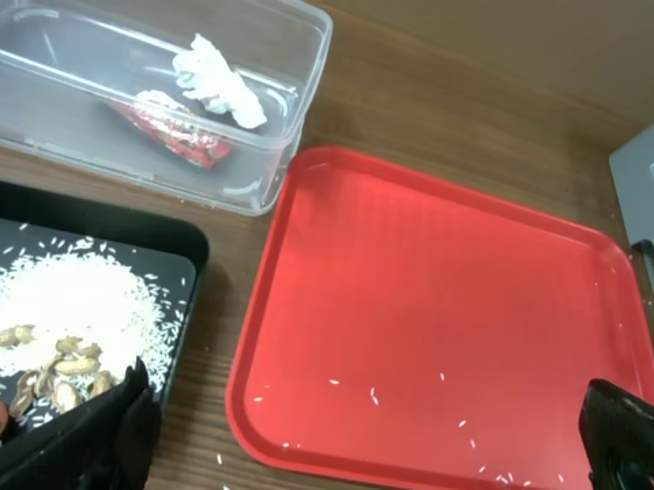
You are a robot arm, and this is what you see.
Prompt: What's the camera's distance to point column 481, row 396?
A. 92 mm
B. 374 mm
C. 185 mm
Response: B. 374 mm

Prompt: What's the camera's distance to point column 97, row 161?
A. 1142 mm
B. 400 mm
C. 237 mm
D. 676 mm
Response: B. 400 mm

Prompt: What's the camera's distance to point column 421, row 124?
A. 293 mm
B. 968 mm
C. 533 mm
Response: C. 533 mm

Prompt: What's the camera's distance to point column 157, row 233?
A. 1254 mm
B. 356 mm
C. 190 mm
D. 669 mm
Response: B. 356 mm

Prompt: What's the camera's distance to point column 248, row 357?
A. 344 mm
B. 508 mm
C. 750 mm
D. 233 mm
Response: A. 344 mm

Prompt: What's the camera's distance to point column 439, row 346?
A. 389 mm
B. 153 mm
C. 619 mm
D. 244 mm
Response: A. 389 mm

